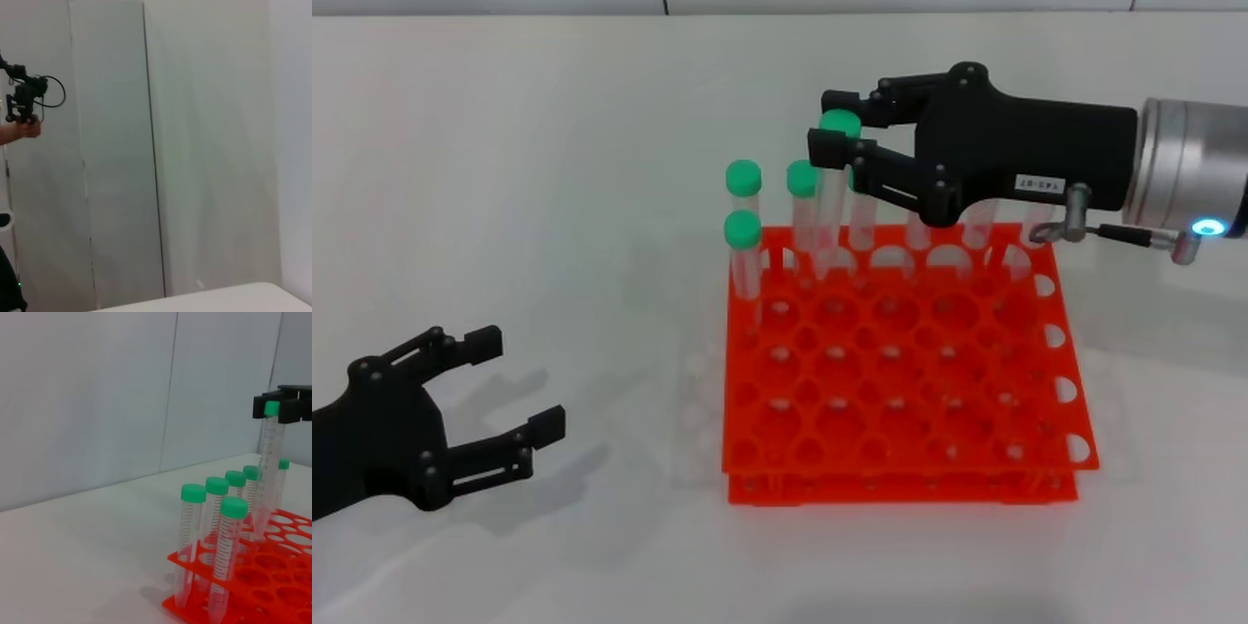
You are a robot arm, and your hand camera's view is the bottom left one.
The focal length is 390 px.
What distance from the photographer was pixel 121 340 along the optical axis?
0.601 metres

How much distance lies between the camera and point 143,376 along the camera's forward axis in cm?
65.5

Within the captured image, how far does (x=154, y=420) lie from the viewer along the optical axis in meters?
0.706

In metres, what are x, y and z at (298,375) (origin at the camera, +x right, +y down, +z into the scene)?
(0.335, -0.216, 0.931)

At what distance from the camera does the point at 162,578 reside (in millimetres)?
411

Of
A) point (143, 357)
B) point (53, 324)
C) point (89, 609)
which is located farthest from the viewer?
point (143, 357)

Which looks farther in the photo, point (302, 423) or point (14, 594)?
point (302, 423)

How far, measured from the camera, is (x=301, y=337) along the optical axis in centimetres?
91.5

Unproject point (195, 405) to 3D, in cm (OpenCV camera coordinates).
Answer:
(7.9, -12.4, 78.0)

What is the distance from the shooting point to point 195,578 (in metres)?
0.354

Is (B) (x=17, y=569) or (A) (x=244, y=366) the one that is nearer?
(B) (x=17, y=569)

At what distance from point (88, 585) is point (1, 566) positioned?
3.62 inches

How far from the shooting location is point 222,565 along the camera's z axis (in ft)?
1.044

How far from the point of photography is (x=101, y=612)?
1.148 ft

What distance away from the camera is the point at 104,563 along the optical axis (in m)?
0.428

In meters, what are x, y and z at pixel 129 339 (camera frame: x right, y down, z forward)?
(-0.040, -0.197, 0.611)

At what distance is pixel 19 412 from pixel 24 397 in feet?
0.069

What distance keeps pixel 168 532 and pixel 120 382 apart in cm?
25.3

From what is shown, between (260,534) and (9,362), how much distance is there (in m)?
0.354

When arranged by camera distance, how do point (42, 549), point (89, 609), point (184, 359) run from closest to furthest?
point (89, 609), point (42, 549), point (184, 359)

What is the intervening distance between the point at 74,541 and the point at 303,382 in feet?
2.291

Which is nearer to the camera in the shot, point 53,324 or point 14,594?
point 14,594

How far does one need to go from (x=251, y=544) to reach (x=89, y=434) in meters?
0.320
